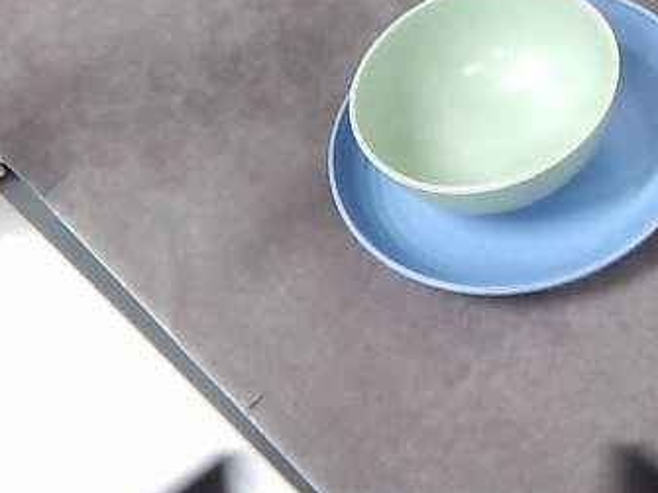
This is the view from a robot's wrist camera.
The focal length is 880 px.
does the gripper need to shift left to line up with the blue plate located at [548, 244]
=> no
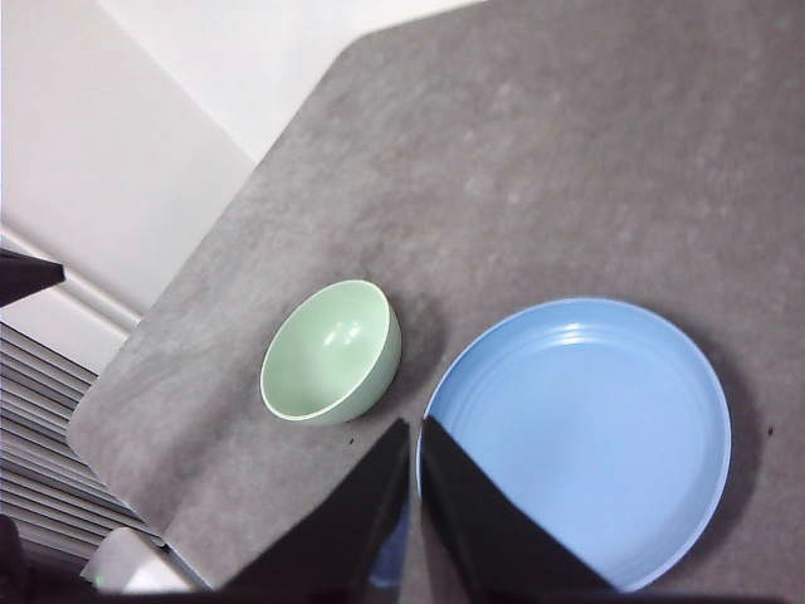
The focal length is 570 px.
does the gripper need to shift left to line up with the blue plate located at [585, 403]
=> no
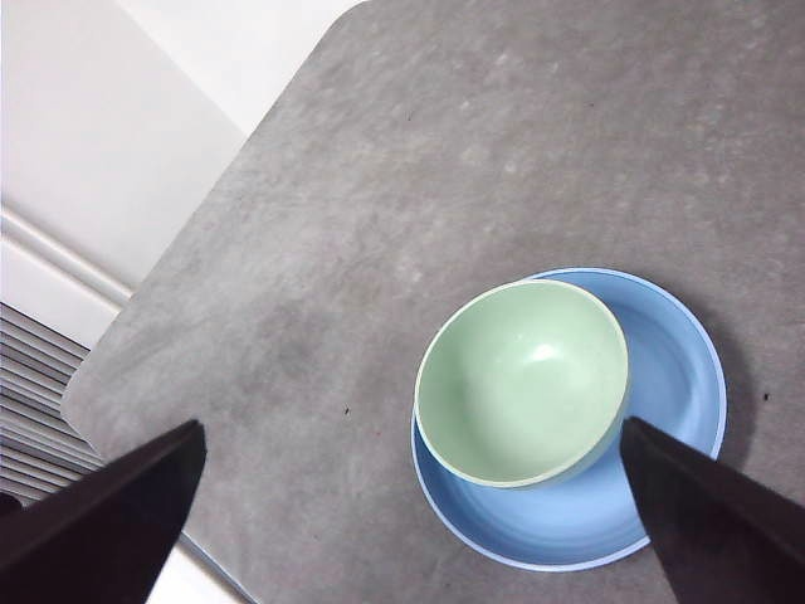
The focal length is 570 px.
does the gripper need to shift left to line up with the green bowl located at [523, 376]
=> no
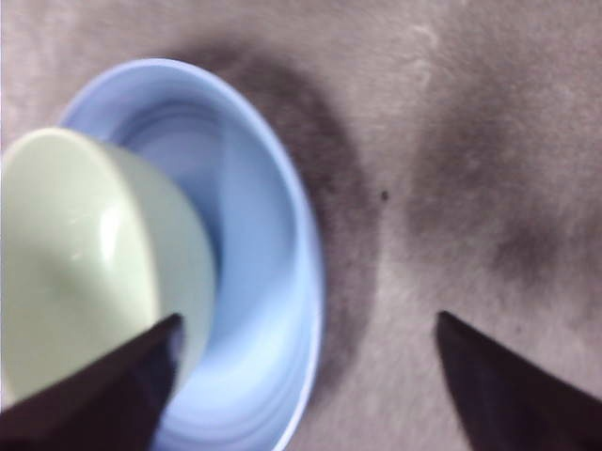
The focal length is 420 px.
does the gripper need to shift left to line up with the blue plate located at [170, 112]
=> yes
